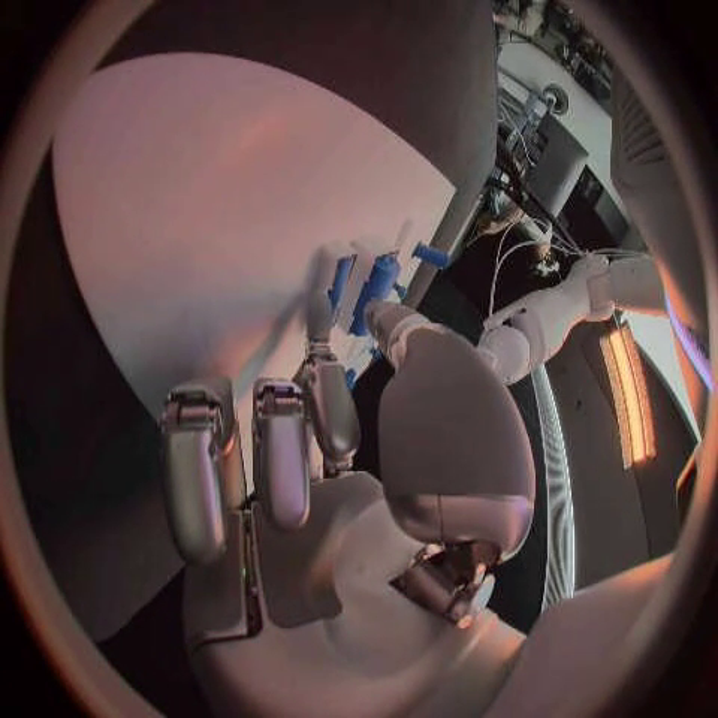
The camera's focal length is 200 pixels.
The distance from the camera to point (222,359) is 3.7 inches.
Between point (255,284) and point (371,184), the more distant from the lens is point (371,184).
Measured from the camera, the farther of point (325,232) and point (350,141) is point (325,232).
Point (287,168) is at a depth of 2.6 inches.
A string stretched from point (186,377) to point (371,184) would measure 5.4 inches.
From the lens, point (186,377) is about 3.0 inches away.
